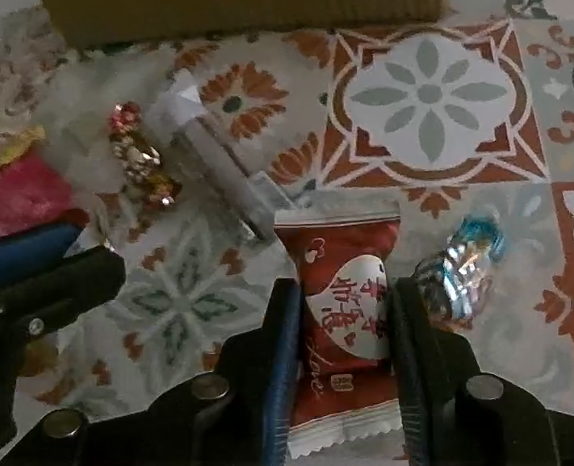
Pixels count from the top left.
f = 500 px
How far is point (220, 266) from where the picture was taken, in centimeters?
18.7 cm
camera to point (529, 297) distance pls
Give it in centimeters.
15.1 cm
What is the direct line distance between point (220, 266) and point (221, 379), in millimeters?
104 mm
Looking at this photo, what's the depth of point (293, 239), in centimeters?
12.8 cm
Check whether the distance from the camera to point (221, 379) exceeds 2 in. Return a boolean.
True
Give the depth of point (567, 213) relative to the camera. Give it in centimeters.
16.0 cm
